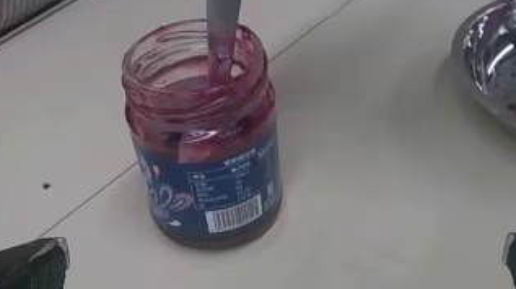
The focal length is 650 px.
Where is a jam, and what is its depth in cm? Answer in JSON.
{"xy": [204, 117], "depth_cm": 22.4}
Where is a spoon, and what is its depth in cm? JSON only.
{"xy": [223, 12], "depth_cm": 23.4}
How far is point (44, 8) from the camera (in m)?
0.434
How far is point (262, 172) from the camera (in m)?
0.251
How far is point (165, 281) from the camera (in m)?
0.263
